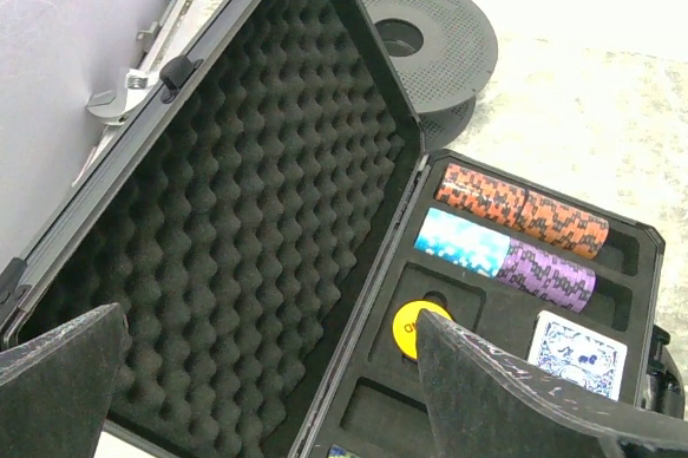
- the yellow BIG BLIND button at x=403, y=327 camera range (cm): 39.9
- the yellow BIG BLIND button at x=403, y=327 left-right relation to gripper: right
